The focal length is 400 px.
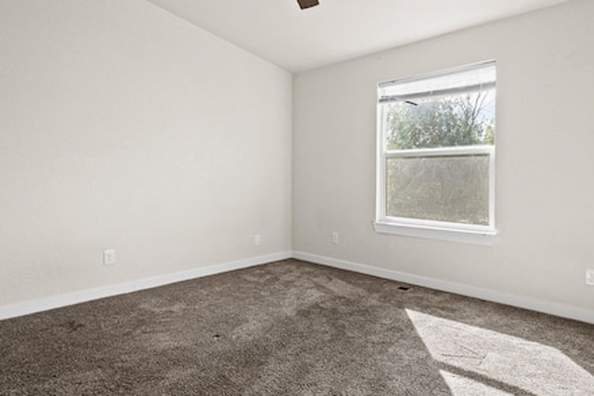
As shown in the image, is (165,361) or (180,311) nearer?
(165,361)

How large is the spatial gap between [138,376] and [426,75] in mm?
3305

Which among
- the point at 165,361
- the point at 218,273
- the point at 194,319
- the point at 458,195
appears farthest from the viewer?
the point at 218,273

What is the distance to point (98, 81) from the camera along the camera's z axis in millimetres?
3472

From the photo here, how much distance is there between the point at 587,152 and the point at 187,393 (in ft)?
9.78

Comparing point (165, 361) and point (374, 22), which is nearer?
point (165, 361)

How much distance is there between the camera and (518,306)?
3.16m

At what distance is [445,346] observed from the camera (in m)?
2.48

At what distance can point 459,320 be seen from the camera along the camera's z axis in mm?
2896

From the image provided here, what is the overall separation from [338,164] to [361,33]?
1465 mm

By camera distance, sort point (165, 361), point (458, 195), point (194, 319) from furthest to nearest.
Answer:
point (458, 195) → point (194, 319) → point (165, 361)

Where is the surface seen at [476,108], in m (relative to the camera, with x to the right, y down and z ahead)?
(1.60, -0.80, 3.41)

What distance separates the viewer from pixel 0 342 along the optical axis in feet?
8.80

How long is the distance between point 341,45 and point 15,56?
2.80 metres

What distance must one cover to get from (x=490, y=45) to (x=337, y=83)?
1721 millimetres

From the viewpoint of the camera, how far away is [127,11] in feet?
11.8

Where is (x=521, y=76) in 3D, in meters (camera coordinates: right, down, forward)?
(1.80, -0.97, 3.03)

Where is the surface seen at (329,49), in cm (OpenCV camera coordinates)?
(35, -158, 410)

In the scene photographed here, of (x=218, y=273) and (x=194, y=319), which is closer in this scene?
(x=194, y=319)

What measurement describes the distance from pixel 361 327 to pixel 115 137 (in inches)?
104

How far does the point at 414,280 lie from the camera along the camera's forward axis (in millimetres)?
3873

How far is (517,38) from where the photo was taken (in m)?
3.02

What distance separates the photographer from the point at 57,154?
3.30 meters
